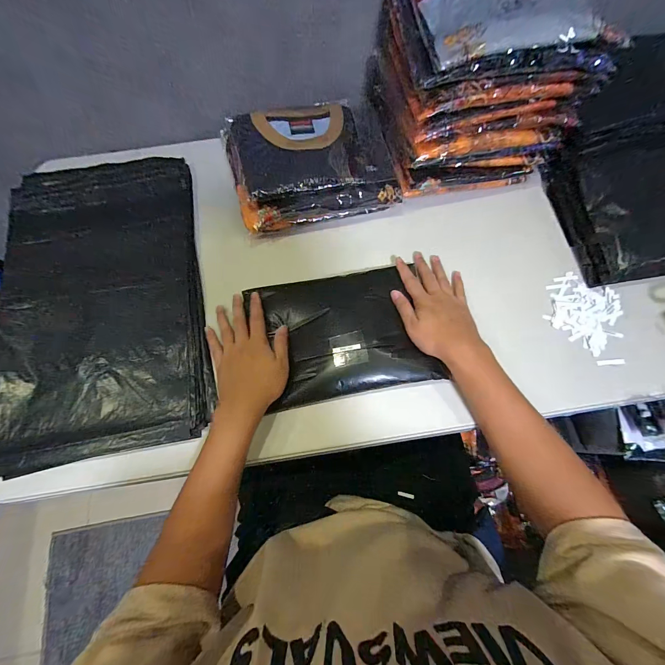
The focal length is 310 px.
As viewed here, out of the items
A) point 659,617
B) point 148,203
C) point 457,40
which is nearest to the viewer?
point 659,617

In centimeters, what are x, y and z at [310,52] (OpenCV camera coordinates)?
(-3.8, -47.2, 53.1)

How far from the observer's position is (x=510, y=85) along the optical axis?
39.8cm

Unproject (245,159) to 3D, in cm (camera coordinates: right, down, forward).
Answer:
(-13.8, -27.2, 49.3)

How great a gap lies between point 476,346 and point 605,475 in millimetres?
824

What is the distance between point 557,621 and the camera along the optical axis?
248 mm

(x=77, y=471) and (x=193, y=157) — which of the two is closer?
(x=77, y=471)

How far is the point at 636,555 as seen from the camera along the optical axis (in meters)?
0.285

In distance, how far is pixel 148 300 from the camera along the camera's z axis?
477mm

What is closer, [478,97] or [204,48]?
[478,97]

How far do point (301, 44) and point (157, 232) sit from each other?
1.297ft

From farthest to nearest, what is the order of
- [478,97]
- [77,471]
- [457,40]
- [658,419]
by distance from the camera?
[658,419] → [77,471] → [478,97] → [457,40]

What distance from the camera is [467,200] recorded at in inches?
21.13

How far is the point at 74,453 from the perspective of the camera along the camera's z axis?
406 millimetres

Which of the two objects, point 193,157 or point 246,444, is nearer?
point 246,444

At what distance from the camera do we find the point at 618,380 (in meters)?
0.436

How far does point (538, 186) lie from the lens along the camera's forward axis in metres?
0.539

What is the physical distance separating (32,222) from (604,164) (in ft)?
3.077

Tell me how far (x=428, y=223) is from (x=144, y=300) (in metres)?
0.482

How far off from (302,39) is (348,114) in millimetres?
133

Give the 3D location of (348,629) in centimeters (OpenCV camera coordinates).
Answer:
(1.3, 24.4, 24.9)

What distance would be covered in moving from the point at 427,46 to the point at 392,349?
0.373 meters

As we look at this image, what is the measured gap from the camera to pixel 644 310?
1.525 feet
